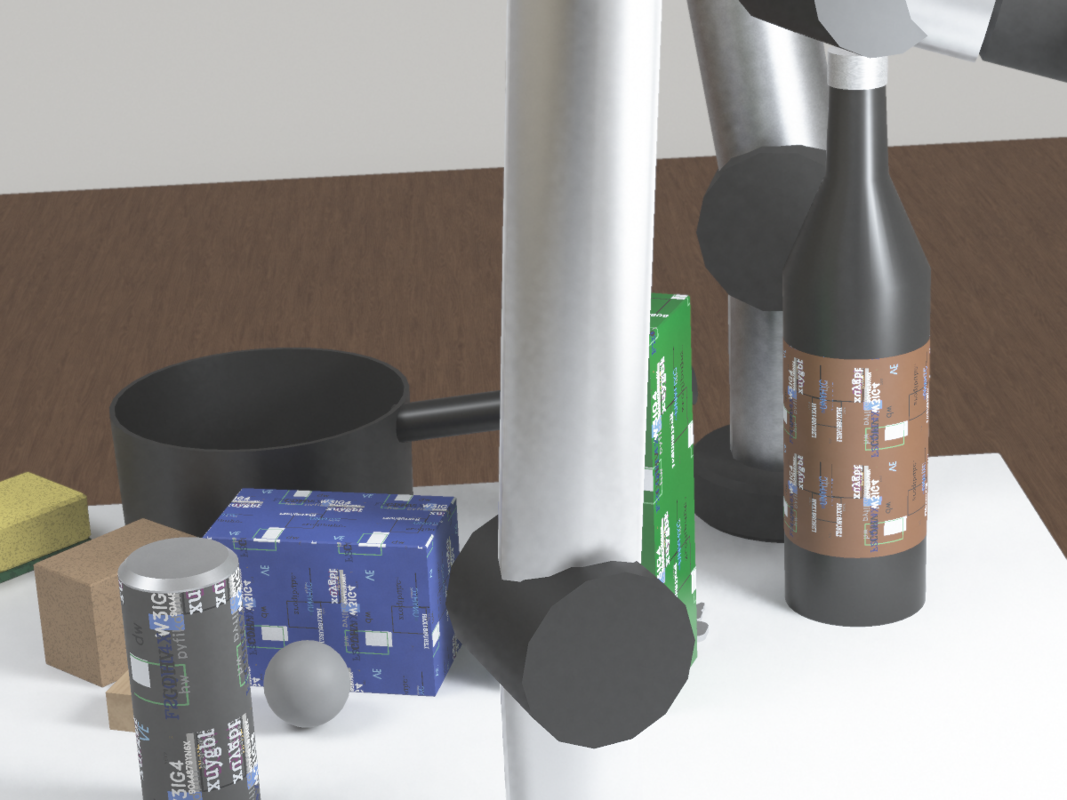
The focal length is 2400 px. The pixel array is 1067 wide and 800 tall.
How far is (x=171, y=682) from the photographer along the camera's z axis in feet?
3.45

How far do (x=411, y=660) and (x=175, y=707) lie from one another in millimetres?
181

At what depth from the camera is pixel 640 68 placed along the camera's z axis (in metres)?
0.88

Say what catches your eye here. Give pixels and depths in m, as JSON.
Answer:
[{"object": "bottle", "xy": [855, 376], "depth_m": 1.222}, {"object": "ball", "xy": [307, 684], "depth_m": 1.167}]

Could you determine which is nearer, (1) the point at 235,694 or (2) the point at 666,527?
(1) the point at 235,694

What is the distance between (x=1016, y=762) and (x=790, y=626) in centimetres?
17.9

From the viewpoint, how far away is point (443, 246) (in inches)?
207.21

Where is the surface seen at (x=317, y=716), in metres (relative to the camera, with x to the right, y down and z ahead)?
(-0.105, 0.154, 1.174)

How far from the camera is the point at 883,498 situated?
124.6 centimetres

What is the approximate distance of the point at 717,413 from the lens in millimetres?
4229

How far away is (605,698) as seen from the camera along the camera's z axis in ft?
3.08

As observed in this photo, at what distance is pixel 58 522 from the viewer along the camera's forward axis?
4.559ft

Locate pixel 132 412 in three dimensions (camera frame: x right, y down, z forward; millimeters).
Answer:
(-232, 7, 1395)

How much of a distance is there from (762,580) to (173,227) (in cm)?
430.5

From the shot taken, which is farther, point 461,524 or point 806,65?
point 461,524

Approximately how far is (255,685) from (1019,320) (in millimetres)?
3579

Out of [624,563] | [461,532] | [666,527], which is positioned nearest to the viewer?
[624,563]

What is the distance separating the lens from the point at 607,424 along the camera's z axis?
916 millimetres
